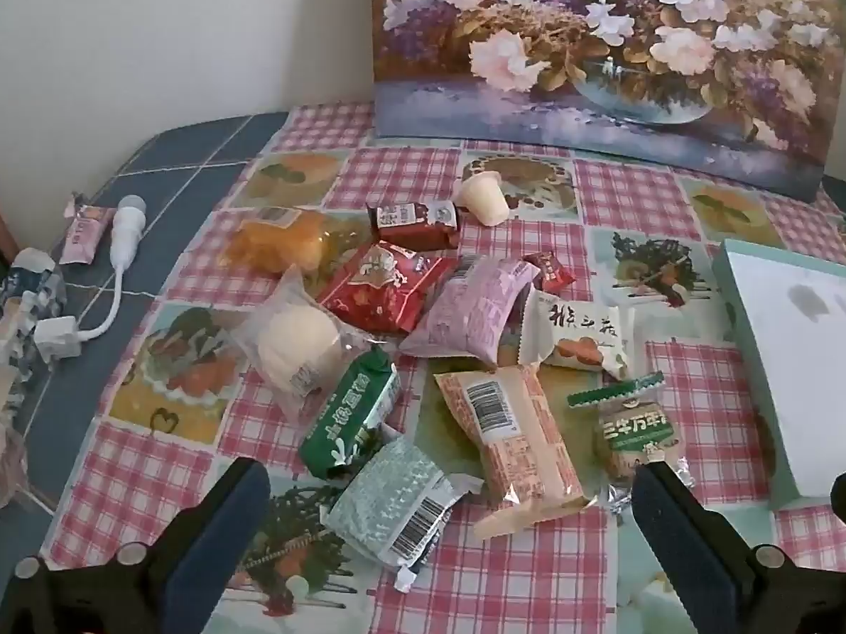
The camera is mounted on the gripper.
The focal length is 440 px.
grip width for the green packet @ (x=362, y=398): 30 mm
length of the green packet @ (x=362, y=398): 76 mm
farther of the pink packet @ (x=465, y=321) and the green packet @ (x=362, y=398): the pink packet
